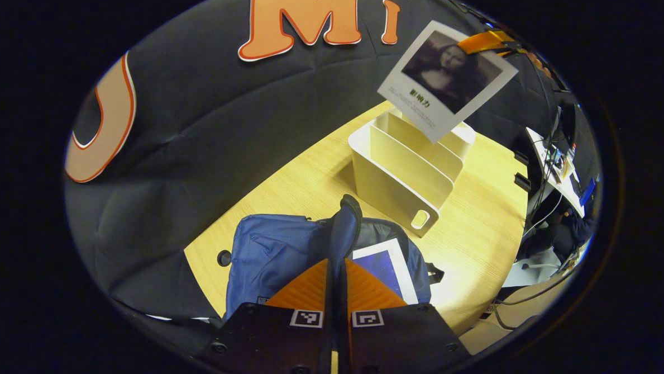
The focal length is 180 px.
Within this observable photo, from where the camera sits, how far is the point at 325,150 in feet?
1.939

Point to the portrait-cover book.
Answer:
(447, 79)

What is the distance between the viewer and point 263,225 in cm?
33.3

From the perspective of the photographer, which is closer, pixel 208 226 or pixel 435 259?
pixel 435 259

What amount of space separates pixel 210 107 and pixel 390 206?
1.437ft

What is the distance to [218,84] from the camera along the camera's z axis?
214 millimetres

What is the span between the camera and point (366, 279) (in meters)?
0.106

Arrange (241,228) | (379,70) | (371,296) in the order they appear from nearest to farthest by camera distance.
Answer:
1. (371,296)
2. (241,228)
3. (379,70)

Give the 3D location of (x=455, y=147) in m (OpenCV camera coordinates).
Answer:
(0.357, -0.131, 0.413)

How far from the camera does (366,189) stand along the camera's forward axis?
0.424 metres

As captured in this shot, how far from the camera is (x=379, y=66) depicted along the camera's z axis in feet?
1.690

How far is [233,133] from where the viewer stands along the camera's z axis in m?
0.323

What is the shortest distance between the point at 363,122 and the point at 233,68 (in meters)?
0.546

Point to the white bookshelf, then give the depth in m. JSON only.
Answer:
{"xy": [407, 173], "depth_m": 0.395}

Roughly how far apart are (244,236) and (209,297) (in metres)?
0.286

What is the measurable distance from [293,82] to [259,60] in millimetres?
116

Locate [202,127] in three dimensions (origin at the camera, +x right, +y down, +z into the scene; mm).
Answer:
(-240, -128, 252)

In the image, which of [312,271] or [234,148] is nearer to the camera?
[312,271]

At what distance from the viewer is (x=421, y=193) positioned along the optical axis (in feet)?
1.335

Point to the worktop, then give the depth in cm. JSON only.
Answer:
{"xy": [476, 231], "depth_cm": 35.3}
